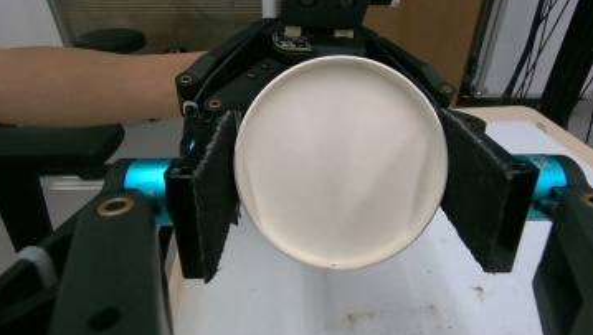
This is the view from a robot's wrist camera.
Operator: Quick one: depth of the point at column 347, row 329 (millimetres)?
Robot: 286 mm.
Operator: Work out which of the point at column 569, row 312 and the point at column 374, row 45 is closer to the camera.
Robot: The point at column 569, row 312.
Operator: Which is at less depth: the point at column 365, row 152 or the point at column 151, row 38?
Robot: The point at column 365, row 152.
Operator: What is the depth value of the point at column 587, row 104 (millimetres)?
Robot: 2109 mm.
